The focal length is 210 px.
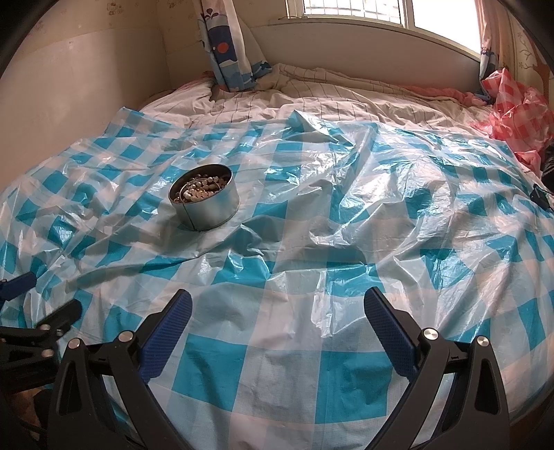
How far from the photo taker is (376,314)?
9.2cm

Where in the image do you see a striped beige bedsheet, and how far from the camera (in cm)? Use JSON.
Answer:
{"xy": [346, 93], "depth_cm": 67.4}

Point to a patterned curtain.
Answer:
[225,45]

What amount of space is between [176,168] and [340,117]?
0.474 metres

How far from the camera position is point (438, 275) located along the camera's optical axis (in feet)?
0.547

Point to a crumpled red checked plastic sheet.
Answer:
[516,114]

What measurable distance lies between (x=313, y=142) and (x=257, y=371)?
456 mm

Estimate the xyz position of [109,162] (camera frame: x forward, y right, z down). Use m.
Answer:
(0.400, -0.437, -0.181)

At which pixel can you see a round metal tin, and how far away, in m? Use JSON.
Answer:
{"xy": [204, 198], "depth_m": 0.253}

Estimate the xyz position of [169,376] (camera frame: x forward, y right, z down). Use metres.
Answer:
(0.126, -0.088, 0.116)

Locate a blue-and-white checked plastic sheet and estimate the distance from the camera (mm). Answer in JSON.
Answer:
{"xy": [346, 221], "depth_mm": 244}

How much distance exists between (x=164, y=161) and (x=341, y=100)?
24.39 inches

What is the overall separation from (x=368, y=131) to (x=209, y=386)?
0.519 metres

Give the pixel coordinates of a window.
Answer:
(353, 10)

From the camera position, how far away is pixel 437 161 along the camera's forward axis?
0.306m

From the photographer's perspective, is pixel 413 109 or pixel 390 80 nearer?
pixel 413 109

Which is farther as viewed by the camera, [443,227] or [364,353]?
[443,227]

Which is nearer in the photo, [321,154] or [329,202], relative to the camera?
[329,202]

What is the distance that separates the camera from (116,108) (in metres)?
0.643

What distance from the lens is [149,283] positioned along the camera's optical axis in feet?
0.676

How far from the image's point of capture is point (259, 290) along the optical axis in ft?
0.610

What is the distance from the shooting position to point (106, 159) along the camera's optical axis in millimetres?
397

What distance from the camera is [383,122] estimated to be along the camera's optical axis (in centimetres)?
56.0
